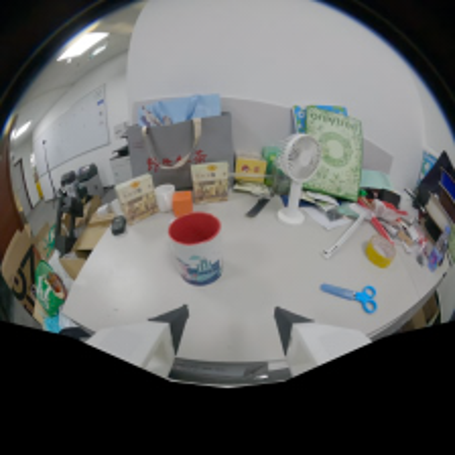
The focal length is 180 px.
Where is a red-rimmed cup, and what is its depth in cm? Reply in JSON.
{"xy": [196, 248], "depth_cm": 23.8}
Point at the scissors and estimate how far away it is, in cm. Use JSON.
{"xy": [352, 295], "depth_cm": 23.7}
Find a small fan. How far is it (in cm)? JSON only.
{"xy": [295, 175], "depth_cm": 34.9}
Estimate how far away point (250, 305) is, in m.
0.26
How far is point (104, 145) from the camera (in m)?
2.03
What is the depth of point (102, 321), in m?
0.21
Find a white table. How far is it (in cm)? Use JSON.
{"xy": [122, 275], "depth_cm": 30.1}
